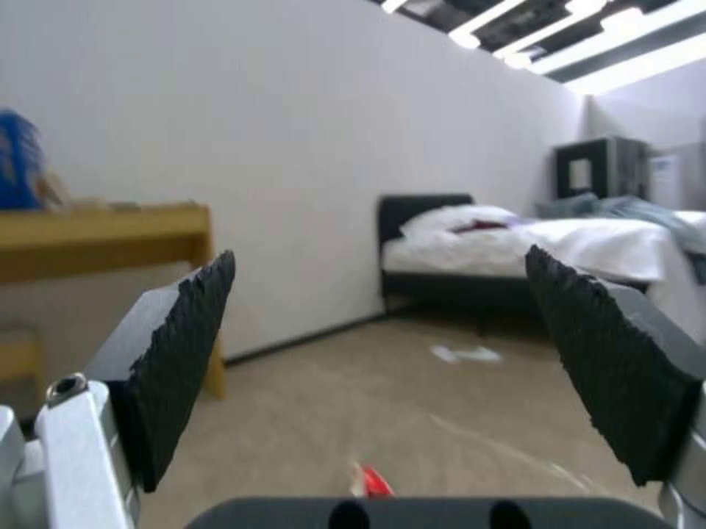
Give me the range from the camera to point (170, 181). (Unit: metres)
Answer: 2.194
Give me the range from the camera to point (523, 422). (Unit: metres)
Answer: 1.419
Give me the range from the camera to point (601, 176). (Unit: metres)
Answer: 4.601
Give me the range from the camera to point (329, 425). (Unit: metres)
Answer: 1.565
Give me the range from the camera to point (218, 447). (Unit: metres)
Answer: 1.471
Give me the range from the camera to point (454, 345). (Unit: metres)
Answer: 2.362
